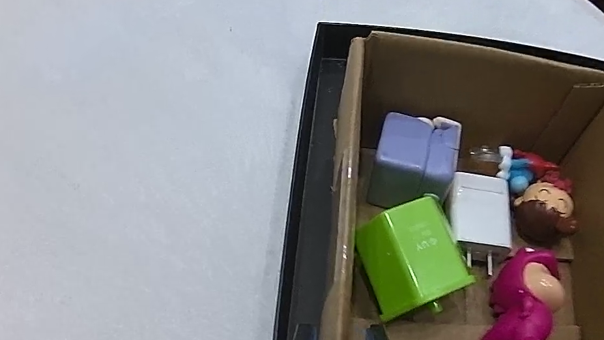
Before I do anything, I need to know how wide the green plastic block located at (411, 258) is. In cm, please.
4.5
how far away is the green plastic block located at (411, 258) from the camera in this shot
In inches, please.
8.6
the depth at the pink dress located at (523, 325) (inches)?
8.8
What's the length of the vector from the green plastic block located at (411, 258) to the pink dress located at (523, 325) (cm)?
6.7
